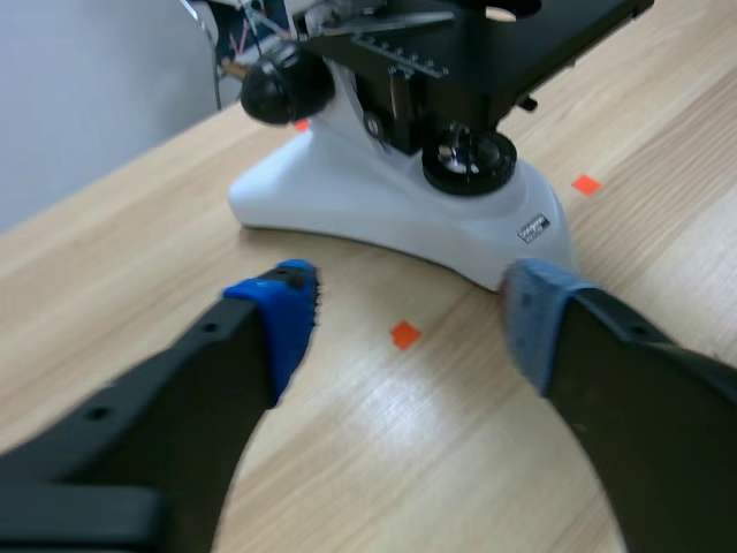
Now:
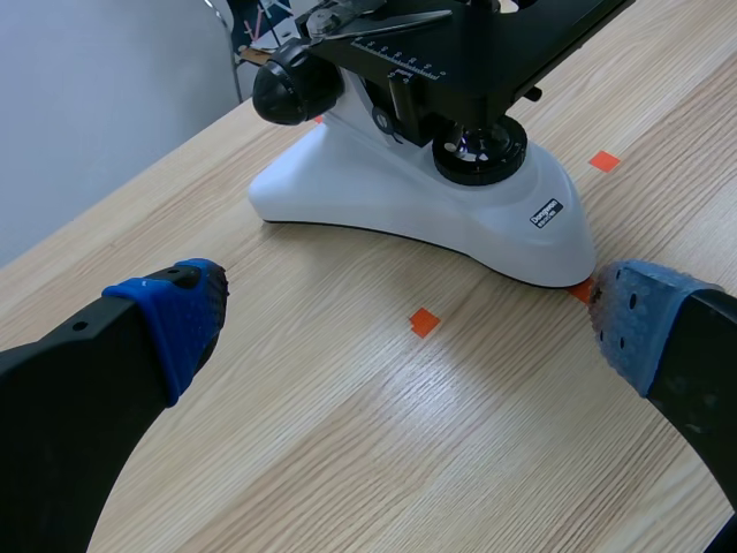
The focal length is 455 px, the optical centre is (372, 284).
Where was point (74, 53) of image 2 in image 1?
[48, 51]
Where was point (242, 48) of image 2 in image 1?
[225, 62]
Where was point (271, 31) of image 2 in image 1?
[256, 45]
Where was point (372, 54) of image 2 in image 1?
[372, 51]
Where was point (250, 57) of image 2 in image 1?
[233, 71]
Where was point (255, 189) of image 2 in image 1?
[235, 192]
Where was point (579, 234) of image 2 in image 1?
[565, 251]
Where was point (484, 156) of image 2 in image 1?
[474, 167]
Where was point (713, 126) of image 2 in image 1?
[687, 158]
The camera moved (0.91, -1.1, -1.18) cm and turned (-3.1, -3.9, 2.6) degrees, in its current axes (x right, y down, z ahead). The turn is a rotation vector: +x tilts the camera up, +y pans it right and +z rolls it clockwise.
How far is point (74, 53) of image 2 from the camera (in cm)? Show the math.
Match in image 1: (48, 51)
Lens distortion: small
With the camera's turn undone = (48, 51) rotated by (3.1, 3.9, -2.6) degrees = (74, 45)
Parallax in y = 45 - 53 = -8 px, too small to triangulate
Estimated depth ≈ 109.1 cm
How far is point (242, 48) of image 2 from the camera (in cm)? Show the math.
Match in image 1: (225, 62)
Lens distortion: small
With the camera's turn undone = (225, 62) rotated by (3.1, 3.9, -2.6) degrees = (244, 42)
Parallax in y = 42 - 48 = -6 px, too small to triangulate
Estimated depth ≈ 122.7 cm
